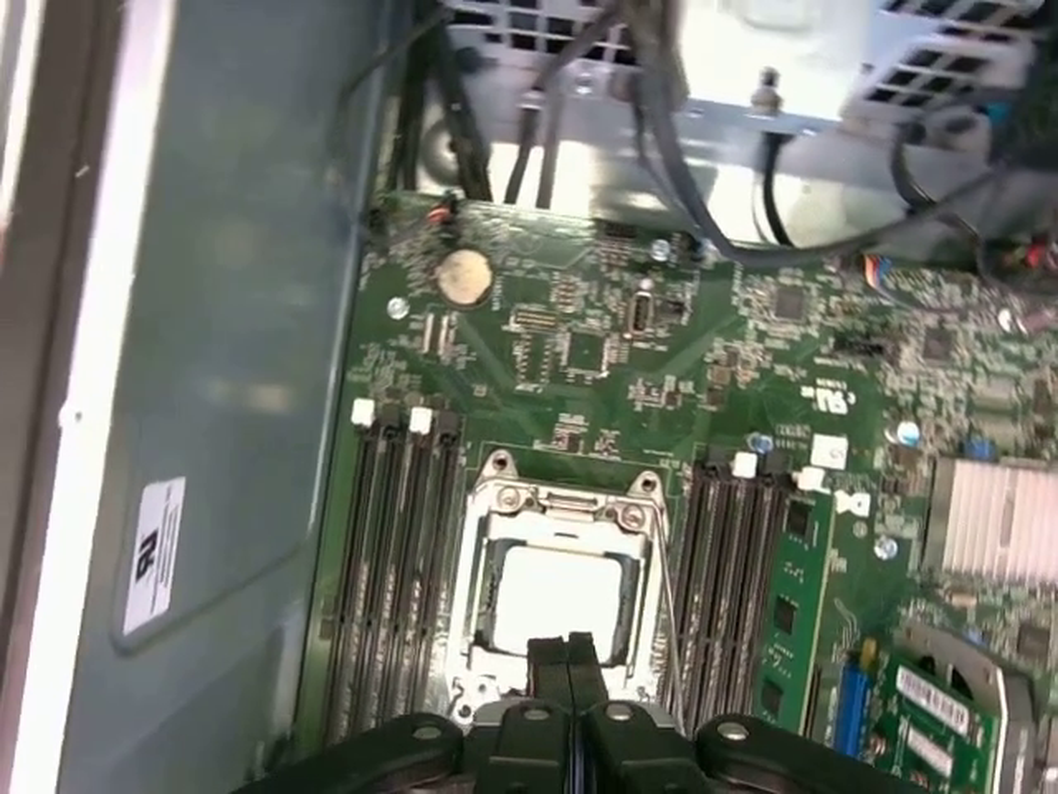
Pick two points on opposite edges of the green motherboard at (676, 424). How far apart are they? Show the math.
Actual size: about 17.7 cm
Endpoints: (676, 234), (676, 707)
Size in pixels = 707 - 234 = 473 px
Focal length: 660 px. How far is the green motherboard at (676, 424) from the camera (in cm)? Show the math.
Distance = focal length * actual size / size in pixels = 660 * 17.7 / 473 = 24.7 cm
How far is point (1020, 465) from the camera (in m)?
0.241
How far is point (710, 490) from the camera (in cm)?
24.1
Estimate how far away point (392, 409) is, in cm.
22.8
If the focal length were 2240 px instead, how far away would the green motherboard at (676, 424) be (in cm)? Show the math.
Distance = focal length * actual size / size in pixels = 2240 * 17.7 / 473 = 83.8 cm
